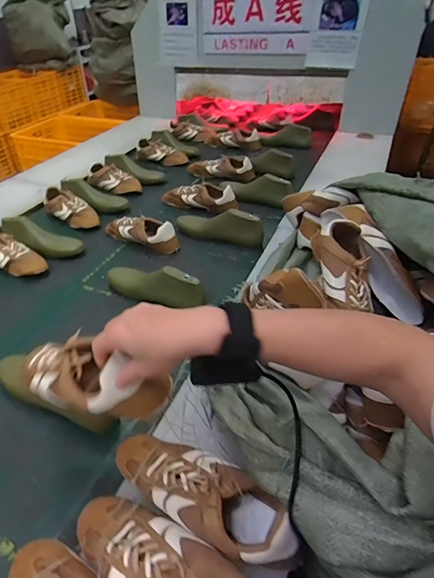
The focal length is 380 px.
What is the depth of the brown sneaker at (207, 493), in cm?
50.1
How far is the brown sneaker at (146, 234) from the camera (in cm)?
114.2
